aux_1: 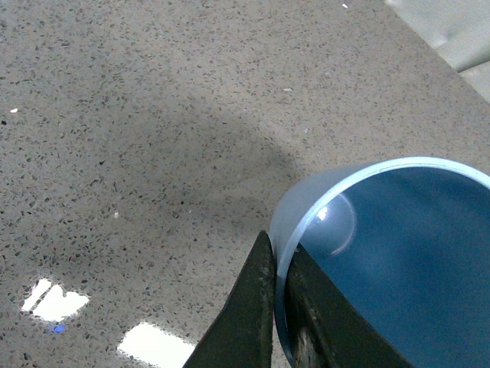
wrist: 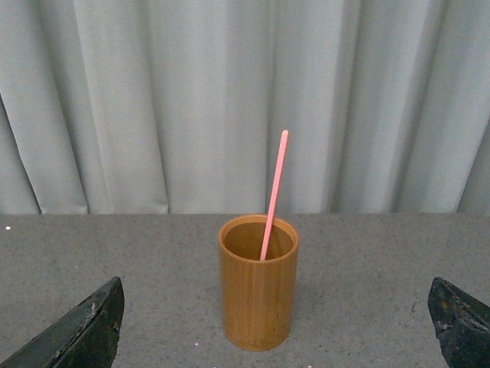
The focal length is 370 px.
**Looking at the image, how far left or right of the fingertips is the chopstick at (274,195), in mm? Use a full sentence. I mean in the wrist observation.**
To be in line with the chopstick at (274,195), the fingertips should slide 29 millimeters right.

